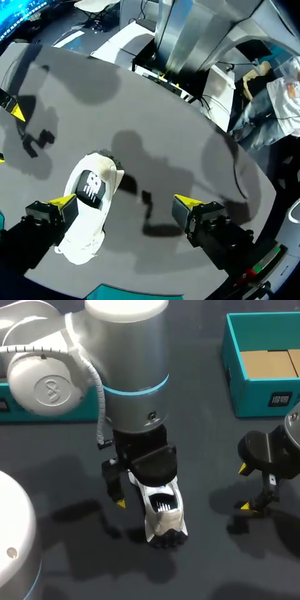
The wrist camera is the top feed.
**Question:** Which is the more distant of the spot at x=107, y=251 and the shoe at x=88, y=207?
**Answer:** the spot at x=107, y=251

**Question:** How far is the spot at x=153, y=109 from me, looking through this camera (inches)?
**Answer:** approximately 12.6 inches

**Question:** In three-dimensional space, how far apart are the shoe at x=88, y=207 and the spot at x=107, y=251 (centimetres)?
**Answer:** approximately 18.6 centimetres

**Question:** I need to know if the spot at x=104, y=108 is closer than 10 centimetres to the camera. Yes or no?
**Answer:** no

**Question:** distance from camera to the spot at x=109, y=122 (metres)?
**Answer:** approximately 0.293 metres

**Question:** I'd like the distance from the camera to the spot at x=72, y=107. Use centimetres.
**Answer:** approximately 27.7 centimetres

